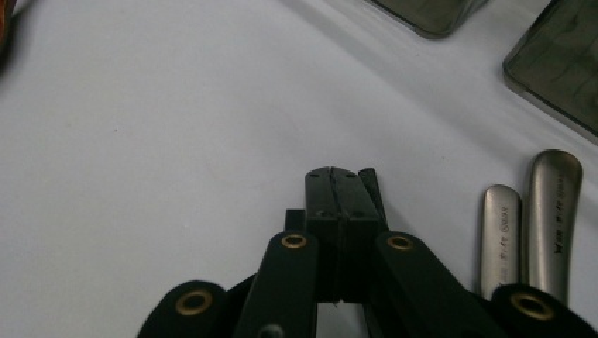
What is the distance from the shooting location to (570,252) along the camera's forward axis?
0.098 metres

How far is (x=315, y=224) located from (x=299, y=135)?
59mm

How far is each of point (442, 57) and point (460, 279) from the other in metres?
0.093

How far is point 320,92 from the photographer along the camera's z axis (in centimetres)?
13.2

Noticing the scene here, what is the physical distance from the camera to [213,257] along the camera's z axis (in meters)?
0.108

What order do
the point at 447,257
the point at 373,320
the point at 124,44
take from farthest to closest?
the point at 124,44, the point at 447,257, the point at 373,320

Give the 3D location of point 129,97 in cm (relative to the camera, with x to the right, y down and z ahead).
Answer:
(-7.6, -3.2, 13.7)

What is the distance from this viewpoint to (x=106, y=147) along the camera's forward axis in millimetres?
128

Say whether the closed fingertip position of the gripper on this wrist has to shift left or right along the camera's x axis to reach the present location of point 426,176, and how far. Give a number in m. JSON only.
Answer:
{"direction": "right", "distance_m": 0.039}

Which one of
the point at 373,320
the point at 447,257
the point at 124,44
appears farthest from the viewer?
the point at 124,44

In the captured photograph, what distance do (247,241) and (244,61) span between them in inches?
3.24

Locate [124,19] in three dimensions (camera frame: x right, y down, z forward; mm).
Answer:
(-90, -78, 157)

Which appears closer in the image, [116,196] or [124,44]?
[116,196]

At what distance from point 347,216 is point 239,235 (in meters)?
0.052

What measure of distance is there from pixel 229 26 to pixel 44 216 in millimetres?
114

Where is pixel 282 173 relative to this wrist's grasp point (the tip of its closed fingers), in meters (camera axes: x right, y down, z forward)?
(-0.015, -0.005, 0.006)

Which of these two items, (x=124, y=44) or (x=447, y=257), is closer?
(x=447, y=257)

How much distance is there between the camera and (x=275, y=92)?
0.437 ft

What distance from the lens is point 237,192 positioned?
0.117 m

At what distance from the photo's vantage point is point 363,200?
7.9 cm

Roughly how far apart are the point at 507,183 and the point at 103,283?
149mm

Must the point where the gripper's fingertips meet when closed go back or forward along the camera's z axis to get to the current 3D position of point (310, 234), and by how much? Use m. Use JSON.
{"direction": "back", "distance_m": 0.043}

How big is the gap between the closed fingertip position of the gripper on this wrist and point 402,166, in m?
0.032

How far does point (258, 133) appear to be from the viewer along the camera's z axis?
0.126 meters

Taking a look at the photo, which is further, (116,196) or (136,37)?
(136,37)

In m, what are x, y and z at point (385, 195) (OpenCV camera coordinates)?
(0.032, 0.010, 0.113)

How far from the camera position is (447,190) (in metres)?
0.112
